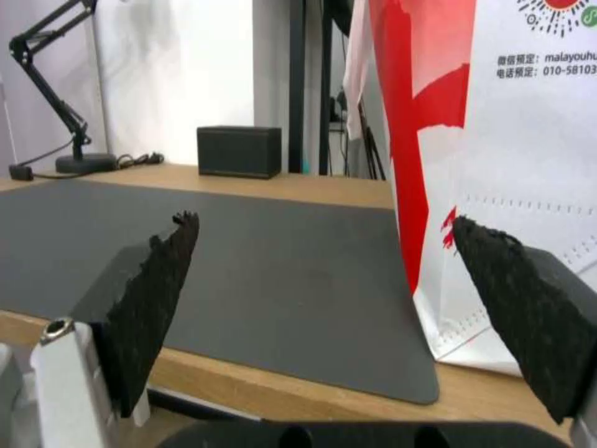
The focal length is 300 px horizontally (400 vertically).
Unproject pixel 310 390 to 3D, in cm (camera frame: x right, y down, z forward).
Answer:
(0.8, 9.7, 23.6)

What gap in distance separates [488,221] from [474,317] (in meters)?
0.059

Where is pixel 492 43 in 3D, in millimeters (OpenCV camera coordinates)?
(129, -91, 200)

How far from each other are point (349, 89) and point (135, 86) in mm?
882

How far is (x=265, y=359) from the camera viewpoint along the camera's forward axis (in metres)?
0.251

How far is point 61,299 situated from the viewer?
31.1cm

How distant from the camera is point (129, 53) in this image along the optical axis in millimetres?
944

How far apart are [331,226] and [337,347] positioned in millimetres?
246

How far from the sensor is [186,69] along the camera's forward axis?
906 millimetres

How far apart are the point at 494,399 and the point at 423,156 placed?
146 mm

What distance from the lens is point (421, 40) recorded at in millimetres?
234

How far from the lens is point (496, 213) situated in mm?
212

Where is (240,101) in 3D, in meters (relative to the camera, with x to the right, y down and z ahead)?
(-0.175, -0.271, 0.884)

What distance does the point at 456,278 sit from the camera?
233mm

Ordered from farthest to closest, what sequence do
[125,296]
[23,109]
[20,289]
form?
1. [23,109]
2. [20,289]
3. [125,296]

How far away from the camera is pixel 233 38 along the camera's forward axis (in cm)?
85.2

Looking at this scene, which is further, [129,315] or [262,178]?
[262,178]

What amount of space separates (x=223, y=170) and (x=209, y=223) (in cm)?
32.7

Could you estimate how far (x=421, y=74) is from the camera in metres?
0.237

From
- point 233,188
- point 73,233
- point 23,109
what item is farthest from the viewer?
point 23,109

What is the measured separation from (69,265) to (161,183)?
38.3 centimetres

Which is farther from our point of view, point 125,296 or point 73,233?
point 73,233
